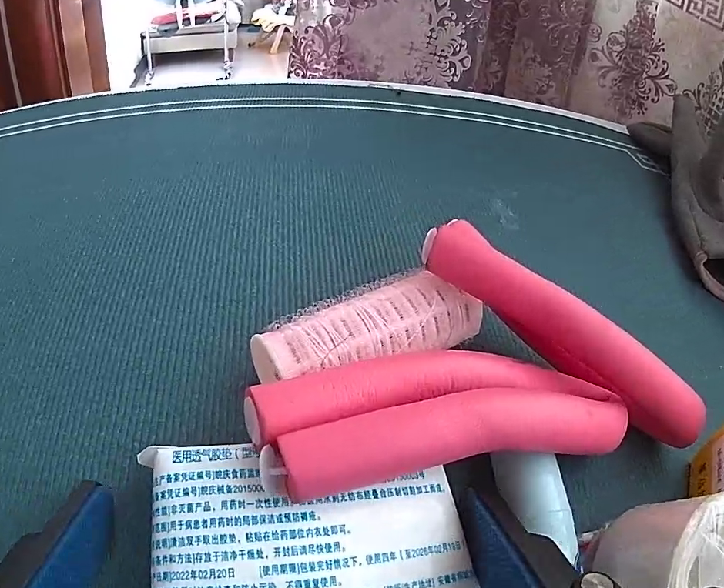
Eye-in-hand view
- which is deeper the spot at 198,31 or the white printed medical packet located at 309,558
- the spot at 198,31
- How far is the light blue tube located at 536,500 from me, looking through this camera?
- 10.8 centimetres
- How much further from the lens than the spot at 521,254 is the spot at 83,81?
- 91.7 centimetres
